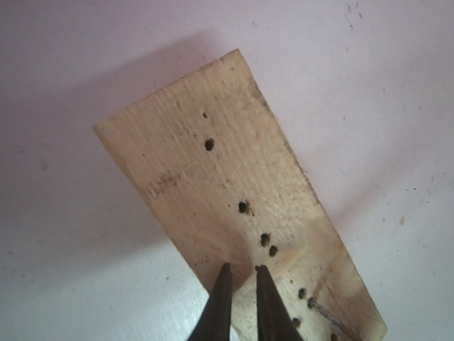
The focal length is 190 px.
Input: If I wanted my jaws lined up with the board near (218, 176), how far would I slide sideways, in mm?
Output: Left: 12 mm.
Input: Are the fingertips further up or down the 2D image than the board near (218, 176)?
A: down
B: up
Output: A
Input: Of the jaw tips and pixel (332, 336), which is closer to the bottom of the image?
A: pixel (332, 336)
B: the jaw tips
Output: A
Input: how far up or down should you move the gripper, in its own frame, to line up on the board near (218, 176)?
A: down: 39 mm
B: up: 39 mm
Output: B
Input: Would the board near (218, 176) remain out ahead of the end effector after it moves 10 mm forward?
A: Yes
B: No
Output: A
